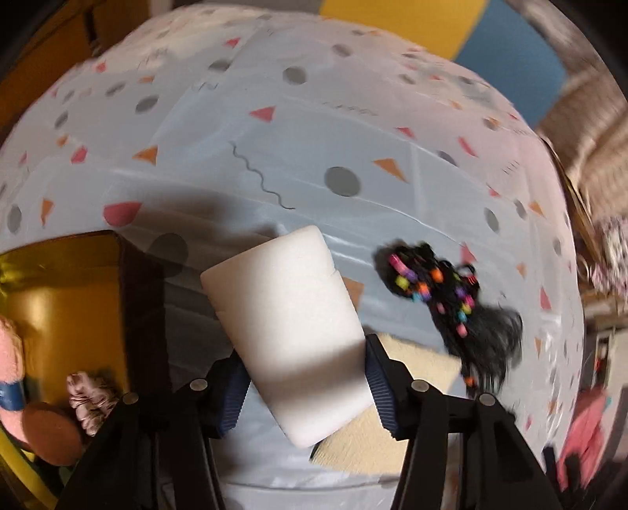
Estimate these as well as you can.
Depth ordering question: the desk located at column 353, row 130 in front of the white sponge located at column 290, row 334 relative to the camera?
no
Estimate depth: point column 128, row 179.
about 13.8 cm
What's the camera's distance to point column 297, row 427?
about 9.3 cm
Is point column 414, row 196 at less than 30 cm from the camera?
yes
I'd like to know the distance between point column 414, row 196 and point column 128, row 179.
about 24.0 cm
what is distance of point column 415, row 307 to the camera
about 16.7 cm
